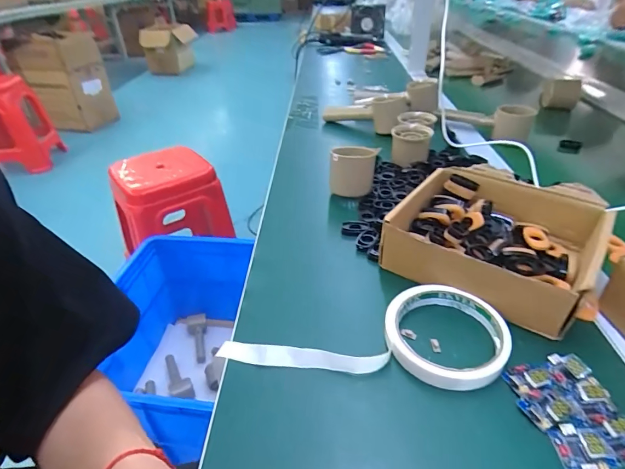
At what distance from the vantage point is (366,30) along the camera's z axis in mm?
1276

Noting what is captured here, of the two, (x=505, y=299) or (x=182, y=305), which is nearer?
(x=505, y=299)

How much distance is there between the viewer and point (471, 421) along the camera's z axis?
264 mm

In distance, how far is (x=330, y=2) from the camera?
88.81 inches

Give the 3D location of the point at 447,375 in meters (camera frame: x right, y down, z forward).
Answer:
(0.095, 0.098, 0.269)

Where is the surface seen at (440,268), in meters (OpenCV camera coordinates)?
(0.112, 0.030, 0.337)

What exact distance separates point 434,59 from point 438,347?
950mm

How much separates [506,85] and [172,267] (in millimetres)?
1009

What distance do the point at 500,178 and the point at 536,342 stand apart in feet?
0.59

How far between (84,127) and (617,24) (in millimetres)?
2649

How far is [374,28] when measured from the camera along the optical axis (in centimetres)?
124.5

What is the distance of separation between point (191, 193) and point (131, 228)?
208 mm

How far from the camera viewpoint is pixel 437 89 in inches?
26.23

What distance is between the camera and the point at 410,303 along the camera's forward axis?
1.083 feet

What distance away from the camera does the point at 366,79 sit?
988mm

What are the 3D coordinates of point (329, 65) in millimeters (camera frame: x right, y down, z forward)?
(54, -540, 1229)

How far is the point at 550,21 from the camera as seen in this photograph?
5.500 ft

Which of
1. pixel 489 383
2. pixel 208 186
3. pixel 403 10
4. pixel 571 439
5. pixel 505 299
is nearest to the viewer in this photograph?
pixel 571 439

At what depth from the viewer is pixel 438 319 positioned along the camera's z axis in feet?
1.08

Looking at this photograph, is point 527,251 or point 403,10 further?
point 403,10

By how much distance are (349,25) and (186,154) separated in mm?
712

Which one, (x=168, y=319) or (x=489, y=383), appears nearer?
(x=489, y=383)

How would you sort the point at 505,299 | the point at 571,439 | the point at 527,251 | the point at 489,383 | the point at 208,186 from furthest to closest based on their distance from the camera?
the point at 208,186 > the point at 527,251 > the point at 505,299 > the point at 489,383 > the point at 571,439
